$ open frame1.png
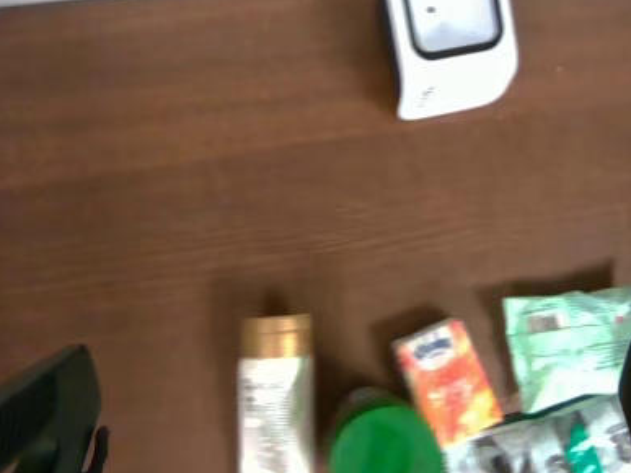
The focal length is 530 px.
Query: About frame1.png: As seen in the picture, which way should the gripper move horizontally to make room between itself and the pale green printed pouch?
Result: left
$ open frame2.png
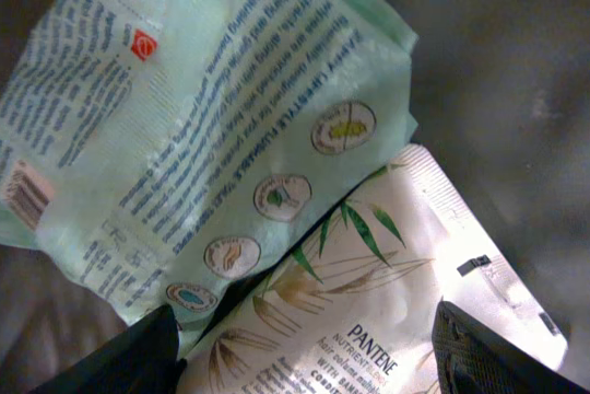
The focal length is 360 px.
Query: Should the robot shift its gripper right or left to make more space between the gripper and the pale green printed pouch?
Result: right
